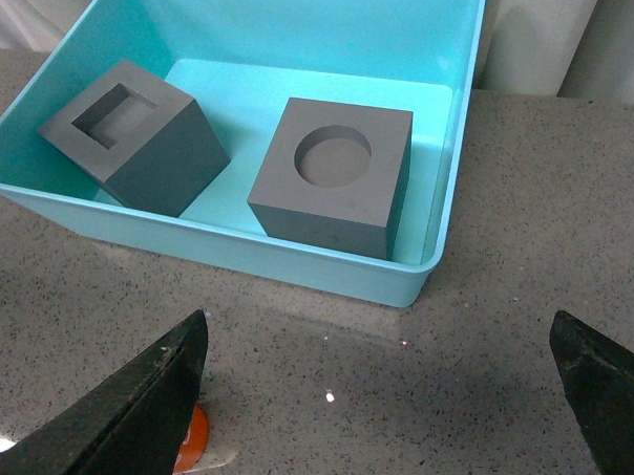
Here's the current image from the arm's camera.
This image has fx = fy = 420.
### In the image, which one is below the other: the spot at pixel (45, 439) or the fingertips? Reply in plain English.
In the image, the spot at pixel (45, 439) is below the fingertips.

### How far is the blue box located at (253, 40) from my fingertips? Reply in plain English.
The gap between the jaw tips and the blue box located at (253, 40) is about 38.1 centimeters.

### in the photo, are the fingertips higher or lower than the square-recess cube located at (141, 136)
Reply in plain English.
The fingertips are lower in the photo.

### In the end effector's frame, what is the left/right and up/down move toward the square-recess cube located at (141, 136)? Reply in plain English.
The sideways and vertical offset from the gripper's axis to the square-recess cube located at (141, 136) is 15.0 centimeters left and 2.3 centimeters down.

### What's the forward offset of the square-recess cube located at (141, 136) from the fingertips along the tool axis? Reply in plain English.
The forward distance from the fingertips along the tool axis to the square-recess cube located at (141, 136) is 21.6 centimeters.

